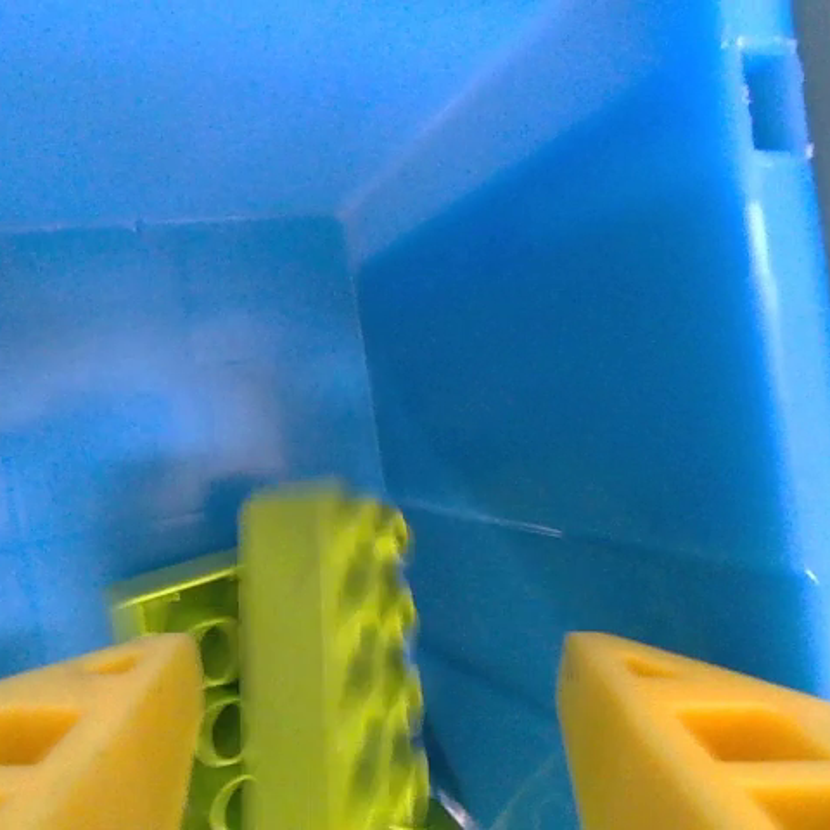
Query: How far apart are the fingertips and the blurred lime green brick at (325, 654)?
Result: Approximately 25 millimeters
